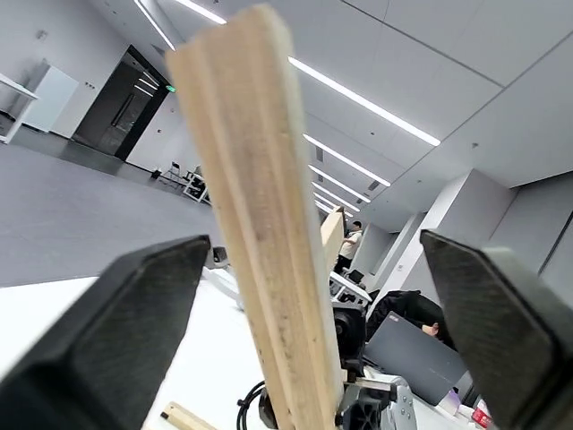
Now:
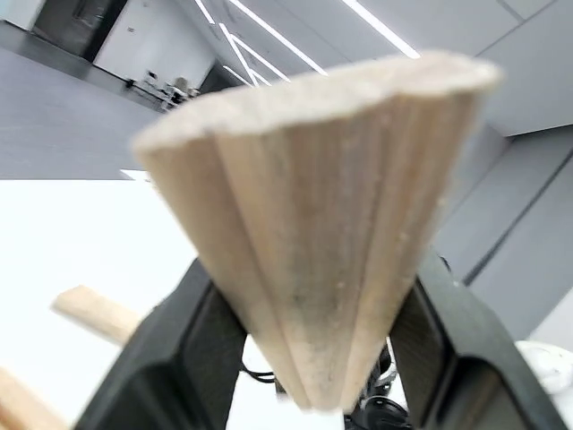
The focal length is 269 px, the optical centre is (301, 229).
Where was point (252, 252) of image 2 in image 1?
moved
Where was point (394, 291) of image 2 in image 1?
moved
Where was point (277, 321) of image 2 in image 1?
moved
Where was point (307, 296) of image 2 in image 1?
moved
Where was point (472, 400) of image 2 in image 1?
on the gripper
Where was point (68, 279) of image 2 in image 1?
hidden
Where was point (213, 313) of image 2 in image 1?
on the gripper
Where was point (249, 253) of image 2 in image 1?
moved
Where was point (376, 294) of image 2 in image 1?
moved
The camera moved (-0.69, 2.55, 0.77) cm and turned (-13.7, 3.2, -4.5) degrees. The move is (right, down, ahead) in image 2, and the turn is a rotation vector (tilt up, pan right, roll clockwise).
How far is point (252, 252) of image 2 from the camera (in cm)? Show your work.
Match in image 1: it moved, so can't triangulate
Estimated depth: about 5.7 cm
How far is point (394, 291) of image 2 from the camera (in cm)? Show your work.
Match in image 1: it moved, so can't triangulate
Estimated depth: about 6.3 cm
